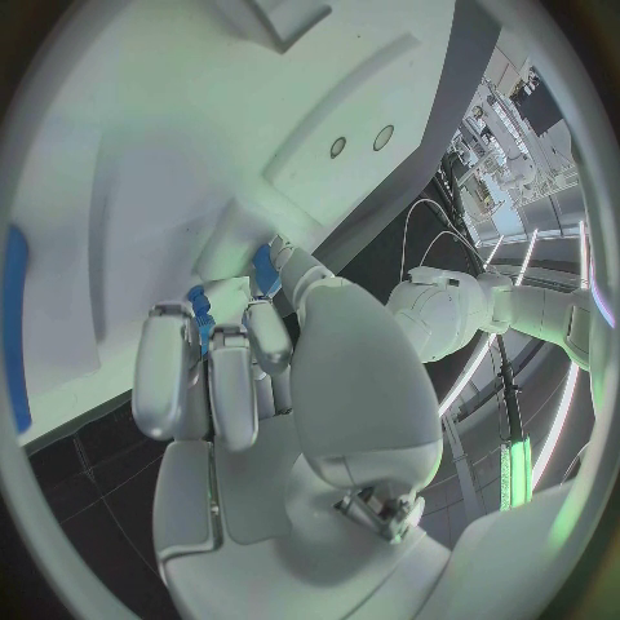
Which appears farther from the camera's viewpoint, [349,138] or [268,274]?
[268,274]

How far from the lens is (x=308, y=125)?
69 millimetres

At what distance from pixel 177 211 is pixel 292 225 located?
0.312ft

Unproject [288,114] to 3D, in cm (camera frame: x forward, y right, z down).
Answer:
(6.1, -0.7, -7.2)

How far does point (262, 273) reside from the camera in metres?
0.128

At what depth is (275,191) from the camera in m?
0.099

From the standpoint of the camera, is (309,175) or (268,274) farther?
(268,274)

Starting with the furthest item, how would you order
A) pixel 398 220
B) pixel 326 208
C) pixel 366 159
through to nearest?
pixel 398 220, pixel 326 208, pixel 366 159

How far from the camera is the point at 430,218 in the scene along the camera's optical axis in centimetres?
54.4

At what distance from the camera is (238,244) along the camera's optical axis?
10.8 cm

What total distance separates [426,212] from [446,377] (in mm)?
989

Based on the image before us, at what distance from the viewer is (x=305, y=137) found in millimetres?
72

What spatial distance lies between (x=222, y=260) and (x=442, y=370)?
1392mm

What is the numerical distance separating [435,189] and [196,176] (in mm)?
821

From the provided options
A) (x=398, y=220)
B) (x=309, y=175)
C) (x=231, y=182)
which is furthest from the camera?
(x=398, y=220)

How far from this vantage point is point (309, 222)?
0.160 m

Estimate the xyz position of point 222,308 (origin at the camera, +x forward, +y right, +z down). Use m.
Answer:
(0.182, -0.091, -0.001)

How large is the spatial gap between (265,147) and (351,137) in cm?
5.7

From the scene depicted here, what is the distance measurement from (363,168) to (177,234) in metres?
0.147

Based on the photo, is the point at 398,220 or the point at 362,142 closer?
the point at 362,142

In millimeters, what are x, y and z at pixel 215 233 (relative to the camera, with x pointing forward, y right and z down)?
(90, -52, -36)

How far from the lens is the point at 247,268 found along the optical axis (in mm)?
137

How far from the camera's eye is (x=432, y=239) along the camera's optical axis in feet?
1.857
